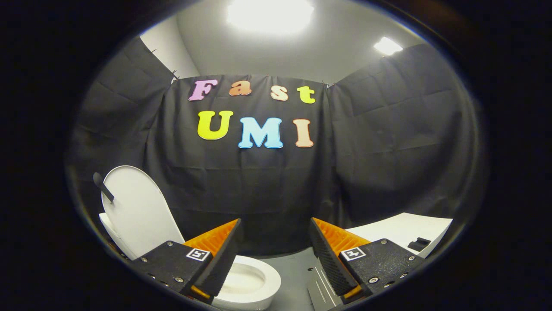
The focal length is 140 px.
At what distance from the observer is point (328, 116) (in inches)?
49.66

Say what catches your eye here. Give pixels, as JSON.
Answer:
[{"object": "toilet bowl", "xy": [248, 283]}]

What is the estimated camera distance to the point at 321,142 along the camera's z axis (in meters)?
1.195

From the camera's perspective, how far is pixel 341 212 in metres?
1.025

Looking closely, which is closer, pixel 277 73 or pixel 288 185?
pixel 288 185

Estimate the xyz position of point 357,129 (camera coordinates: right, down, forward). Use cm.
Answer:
(63.3, -29.8, 101.0)

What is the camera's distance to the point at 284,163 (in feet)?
3.592

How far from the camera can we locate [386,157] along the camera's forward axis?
76.8 centimetres

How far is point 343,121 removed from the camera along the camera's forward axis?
1140 millimetres

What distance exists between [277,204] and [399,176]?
89.9cm

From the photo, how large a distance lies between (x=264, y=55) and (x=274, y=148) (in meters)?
2.067

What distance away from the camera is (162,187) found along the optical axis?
0.819 meters

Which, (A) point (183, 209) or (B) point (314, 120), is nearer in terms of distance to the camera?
(A) point (183, 209)

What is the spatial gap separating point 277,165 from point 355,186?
62.5cm

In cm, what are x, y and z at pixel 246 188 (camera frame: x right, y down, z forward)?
(-23.9, 22.3, 98.6)

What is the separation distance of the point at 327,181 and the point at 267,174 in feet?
1.642

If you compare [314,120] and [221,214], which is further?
[314,120]

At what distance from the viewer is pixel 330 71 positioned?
189.2cm
